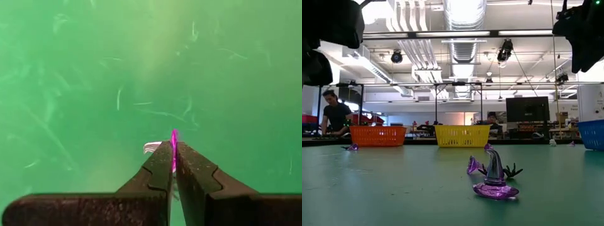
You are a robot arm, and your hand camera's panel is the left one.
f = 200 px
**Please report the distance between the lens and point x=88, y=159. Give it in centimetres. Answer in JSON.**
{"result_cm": 14.8}

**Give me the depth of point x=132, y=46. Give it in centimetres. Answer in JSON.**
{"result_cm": 14.3}

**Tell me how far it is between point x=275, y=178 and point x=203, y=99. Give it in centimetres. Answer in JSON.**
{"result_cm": 9.8}

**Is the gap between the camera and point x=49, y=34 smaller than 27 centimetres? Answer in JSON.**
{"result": true}

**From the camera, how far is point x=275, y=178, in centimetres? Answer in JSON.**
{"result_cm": 17.4}

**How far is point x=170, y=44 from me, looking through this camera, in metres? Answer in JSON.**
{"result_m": 0.147}

